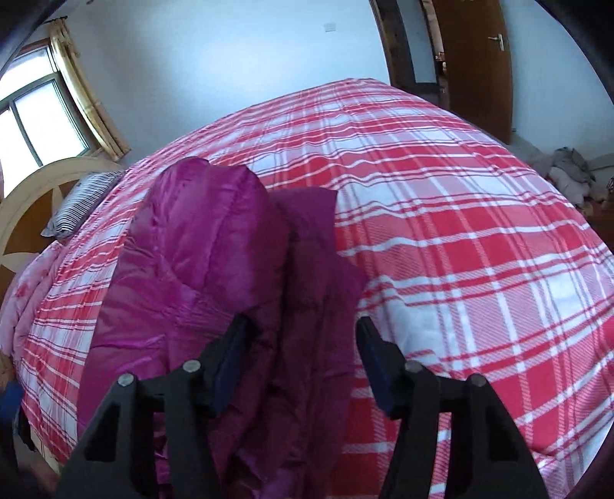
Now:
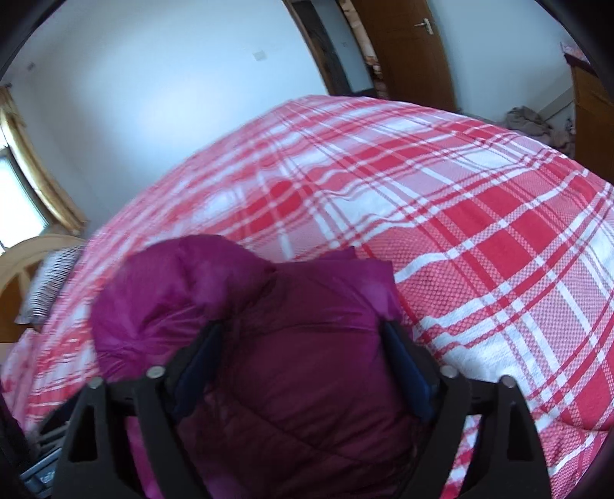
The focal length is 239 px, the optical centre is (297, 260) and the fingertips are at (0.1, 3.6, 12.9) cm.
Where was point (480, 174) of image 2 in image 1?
[474, 194]
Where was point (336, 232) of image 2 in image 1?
[348, 208]
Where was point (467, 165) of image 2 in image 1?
[469, 184]
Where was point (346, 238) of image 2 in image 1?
[353, 213]
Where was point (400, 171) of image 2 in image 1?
[412, 175]
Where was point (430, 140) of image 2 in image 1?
[450, 155]
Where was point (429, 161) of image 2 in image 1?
[439, 173]
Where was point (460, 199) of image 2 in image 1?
[447, 208]
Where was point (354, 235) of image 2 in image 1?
[359, 212]
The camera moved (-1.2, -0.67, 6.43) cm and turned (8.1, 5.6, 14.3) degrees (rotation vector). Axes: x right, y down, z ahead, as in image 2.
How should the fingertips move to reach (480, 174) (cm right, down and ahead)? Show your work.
Same point in image 1: (474, 194)
Lens distortion: too large to triangulate
Depth by eye ≈ 14.7 cm
Right of the camera ≈ 15.5 cm
Down from the camera ≈ -7.3 cm
Offset = (right, down, depth) - fingertips = (15.5, -7.3, 14.7) - (0.1, 3.6, 12.9) = (15.4, -10.9, 1.8) cm
Would closing now pinch that exact spot? no
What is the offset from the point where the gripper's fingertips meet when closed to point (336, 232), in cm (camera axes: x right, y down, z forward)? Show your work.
Same point in image 1: (348, 208)
Lens distortion: small
Without the rotation = (348, 208) rotated by (-8.1, -5.6, -14.3) degrees = (314, 235)
Disparity in x = 314 - 336 = -22 px
Pixels from centre = 314 - 297 = 17 px
Depth = (focal length * move right - pixels from centre * move ahead) / disparity = (239 * (-1.2) - 17 * 6.43) / (-22) = (-286.8 - 109.31) / (-22) = -396.11 / (-22) = 18.0 cm
Right of the camera = (x - centre x) * depth / focal length = (336 - 297) * 18.0 / 239 = 2.9 cm
Down from the camera = (y - centre y) * depth / focal length = (232 - 260) * 18.0 / 239 = -2.1 cm
Offset = (right, down, depth) - fingertips = (2.9, -2.1, 18.0) - (0.1, 3.6, 12.9) = (2.8, -5.7, 5.1) cm
Would closing now pinch that exact spot? no
